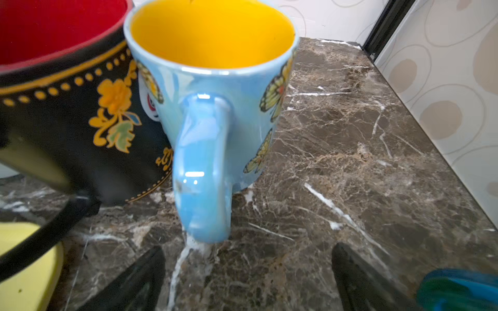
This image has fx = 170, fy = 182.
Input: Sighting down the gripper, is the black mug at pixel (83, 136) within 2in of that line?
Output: No
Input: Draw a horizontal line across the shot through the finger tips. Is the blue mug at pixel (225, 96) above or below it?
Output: Above
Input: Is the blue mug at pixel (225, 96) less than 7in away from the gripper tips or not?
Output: Yes
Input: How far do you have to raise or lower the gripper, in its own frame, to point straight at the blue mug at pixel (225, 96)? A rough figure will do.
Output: Up: 8cm
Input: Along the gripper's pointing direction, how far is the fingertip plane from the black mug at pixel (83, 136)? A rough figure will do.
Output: Roughly 2cm
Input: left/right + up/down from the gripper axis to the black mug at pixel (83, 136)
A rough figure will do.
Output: Left: 8cm / up: 5cm
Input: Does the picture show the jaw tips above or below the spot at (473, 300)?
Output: Above
